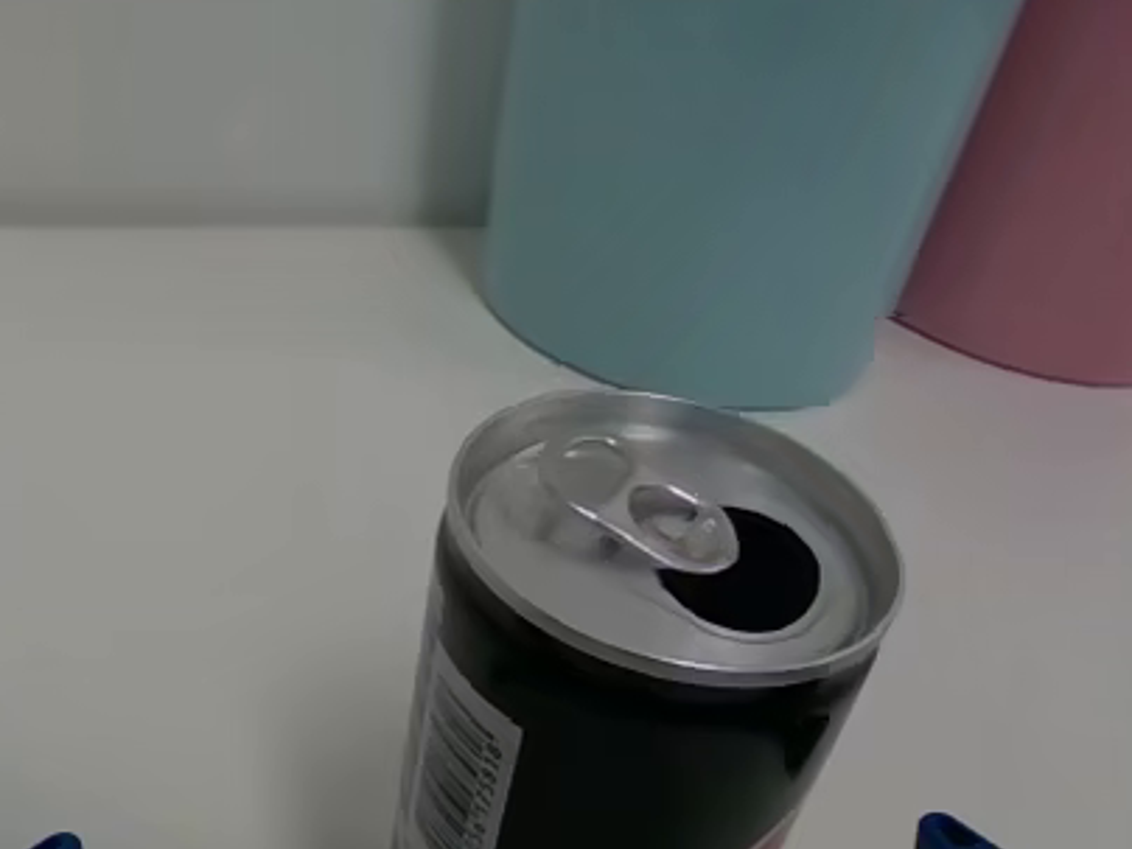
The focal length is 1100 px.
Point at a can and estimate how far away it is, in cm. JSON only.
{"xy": [645, 769], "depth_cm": 11.5}
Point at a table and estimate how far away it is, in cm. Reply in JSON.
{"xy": [93, 486], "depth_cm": 28.5}
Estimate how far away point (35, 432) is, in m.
0.300
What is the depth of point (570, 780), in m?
0.118
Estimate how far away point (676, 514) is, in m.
0.129
